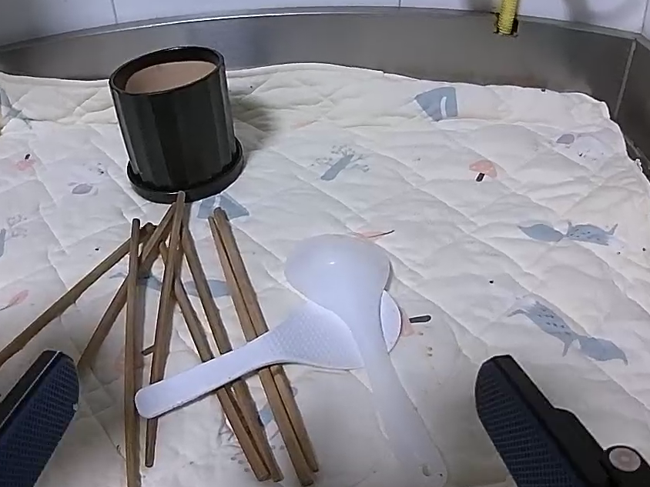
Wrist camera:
The real width of the black utensil cup is roughly 0.096 m.
The distance between the camera and the quilted cloth comes out to 0.374 m.
The estimated distance from the quilted cloth located at (509, 208) to the black utensil cup located at (171, 98) is 0.297 m.
